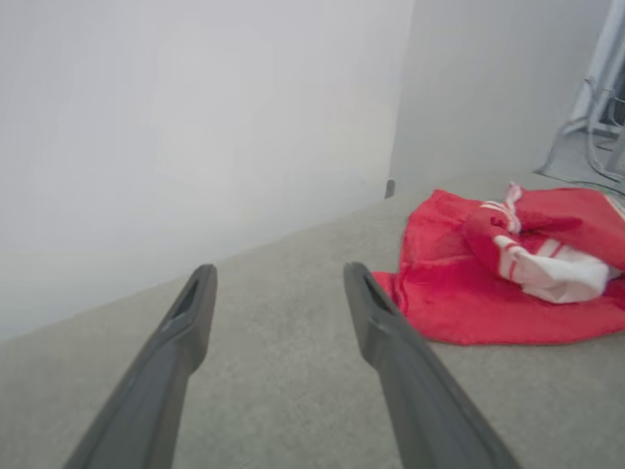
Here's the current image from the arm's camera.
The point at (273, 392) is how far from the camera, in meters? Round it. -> 0.20 m
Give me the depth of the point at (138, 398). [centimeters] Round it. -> 6 cm
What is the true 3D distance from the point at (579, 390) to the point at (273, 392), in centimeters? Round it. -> 20 cm
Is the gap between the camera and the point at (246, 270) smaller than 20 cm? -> no
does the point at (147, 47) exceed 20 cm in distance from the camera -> yes
